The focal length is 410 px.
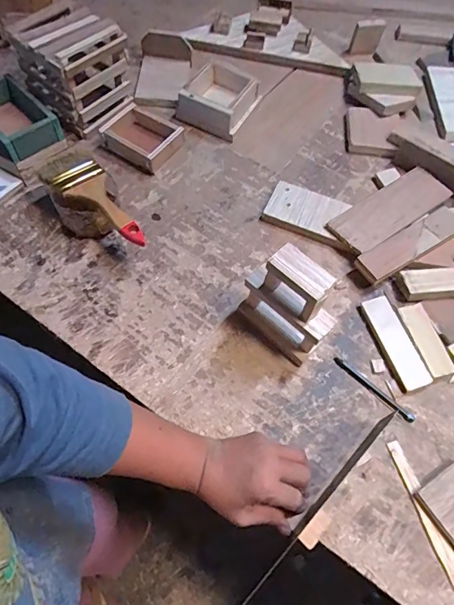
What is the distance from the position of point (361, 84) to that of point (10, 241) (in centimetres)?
63.3

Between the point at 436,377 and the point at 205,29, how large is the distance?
0.74 meters

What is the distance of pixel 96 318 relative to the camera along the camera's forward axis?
54.2 cm

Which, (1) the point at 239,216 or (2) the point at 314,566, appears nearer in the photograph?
(1) the point at 239,216

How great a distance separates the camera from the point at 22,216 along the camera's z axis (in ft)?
2.02

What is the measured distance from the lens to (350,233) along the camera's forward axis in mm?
592

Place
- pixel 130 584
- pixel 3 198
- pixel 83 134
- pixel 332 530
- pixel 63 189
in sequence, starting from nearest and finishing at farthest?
pixel 332 530, pixel 63 189, pixel 3 198, pixel 83 134, pixel 130 584

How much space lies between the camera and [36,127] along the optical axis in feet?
2.02

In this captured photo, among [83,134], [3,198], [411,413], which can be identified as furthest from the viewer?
[83,134]

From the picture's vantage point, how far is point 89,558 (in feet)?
2.19

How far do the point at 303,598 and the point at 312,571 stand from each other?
6.4 cm

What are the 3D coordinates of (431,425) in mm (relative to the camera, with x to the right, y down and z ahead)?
(248, 149, 502)

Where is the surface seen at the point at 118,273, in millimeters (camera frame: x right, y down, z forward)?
(-151, -41, 576)

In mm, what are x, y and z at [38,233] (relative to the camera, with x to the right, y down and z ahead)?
(-273, -100, 599)

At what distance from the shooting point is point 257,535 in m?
1.08

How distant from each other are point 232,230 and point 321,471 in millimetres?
351

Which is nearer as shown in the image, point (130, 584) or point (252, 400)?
point (252, 400)

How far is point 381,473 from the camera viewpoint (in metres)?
0.48

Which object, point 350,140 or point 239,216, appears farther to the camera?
point 350,140

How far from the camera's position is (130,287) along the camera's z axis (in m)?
0.57

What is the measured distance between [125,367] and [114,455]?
0.16 m

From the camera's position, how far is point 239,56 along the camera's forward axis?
0.79 metres

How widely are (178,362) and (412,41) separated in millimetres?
800
